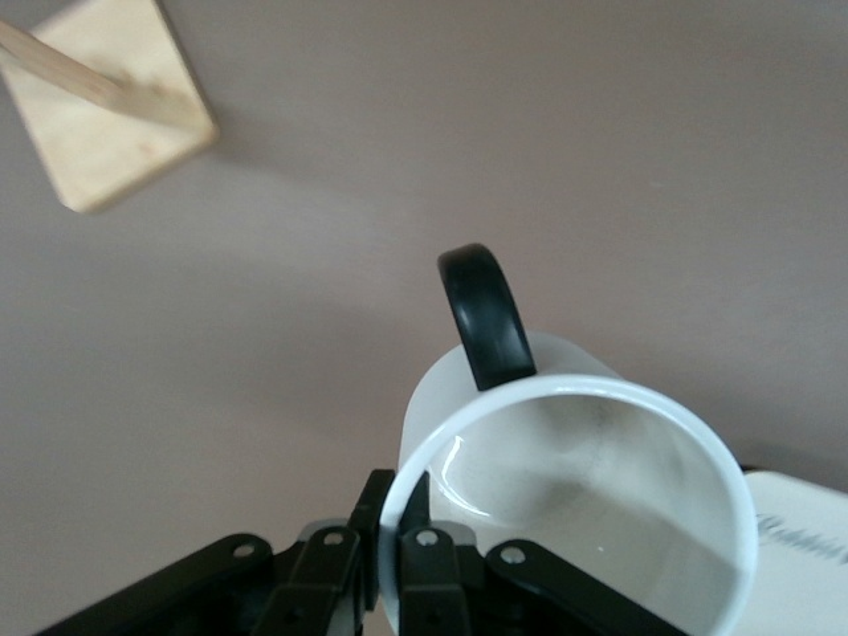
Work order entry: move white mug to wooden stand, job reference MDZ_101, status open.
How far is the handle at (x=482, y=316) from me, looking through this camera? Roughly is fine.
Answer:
approximately 13 centimetres
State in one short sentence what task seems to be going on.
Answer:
A gripper is holding a mug by its rim, perhaps to move it to or from a wooden stand.
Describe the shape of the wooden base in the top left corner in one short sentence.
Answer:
It is a flat, four-sided piece with rounded corners.
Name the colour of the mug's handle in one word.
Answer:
Black
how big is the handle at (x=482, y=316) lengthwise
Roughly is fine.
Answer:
approximately 4 centimetres
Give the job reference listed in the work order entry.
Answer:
MDZ_101
